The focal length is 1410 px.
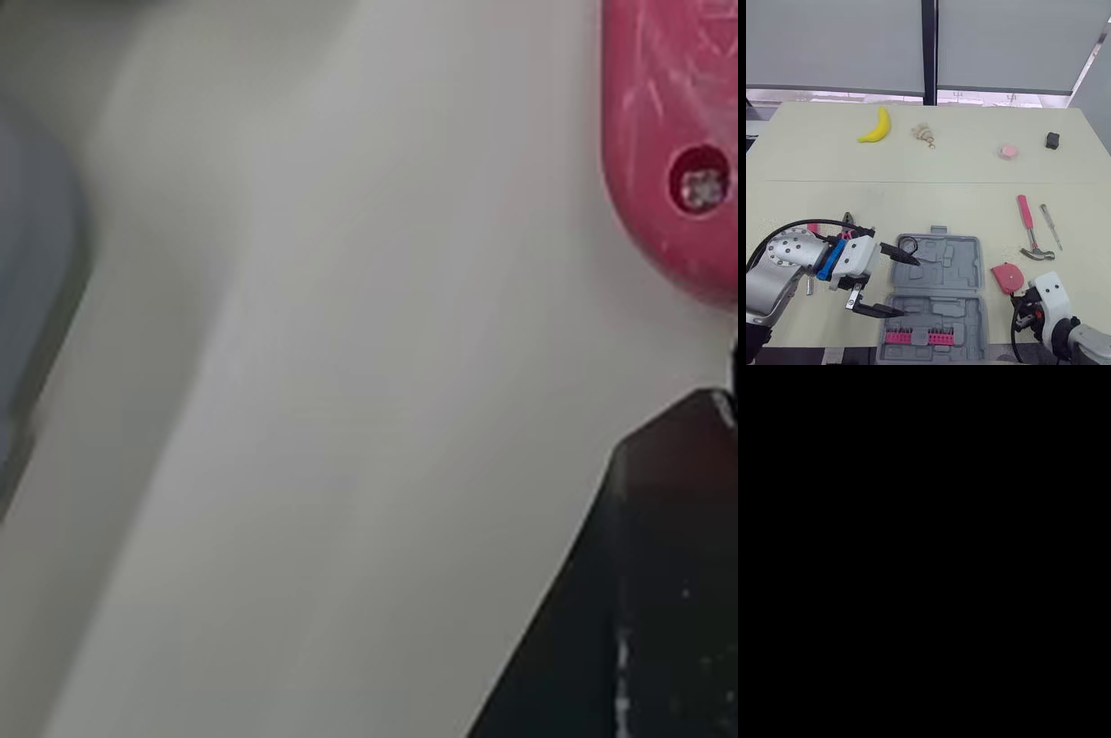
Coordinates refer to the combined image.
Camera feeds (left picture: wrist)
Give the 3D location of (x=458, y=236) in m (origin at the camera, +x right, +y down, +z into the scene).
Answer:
(0.007, -0.011, 0.114)

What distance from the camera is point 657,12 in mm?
96

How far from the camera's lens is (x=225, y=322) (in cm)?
12.1

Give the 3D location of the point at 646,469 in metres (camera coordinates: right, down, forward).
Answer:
(0.017, 0.006, 0.084)

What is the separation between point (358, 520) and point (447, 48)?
0.129 ft

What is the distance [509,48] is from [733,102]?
2.7 centimetres

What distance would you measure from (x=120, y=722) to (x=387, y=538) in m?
0.03

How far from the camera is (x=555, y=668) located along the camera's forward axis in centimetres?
6.8

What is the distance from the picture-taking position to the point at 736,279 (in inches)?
3.67

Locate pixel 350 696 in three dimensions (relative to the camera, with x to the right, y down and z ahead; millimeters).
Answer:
(-1, 26, 113)

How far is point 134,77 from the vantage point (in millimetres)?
128

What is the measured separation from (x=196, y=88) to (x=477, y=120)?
0.085 ft

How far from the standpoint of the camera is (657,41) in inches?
3.77

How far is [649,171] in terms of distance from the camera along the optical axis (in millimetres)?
95

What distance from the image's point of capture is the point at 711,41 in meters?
0.09

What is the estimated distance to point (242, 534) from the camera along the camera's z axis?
0.12 meters
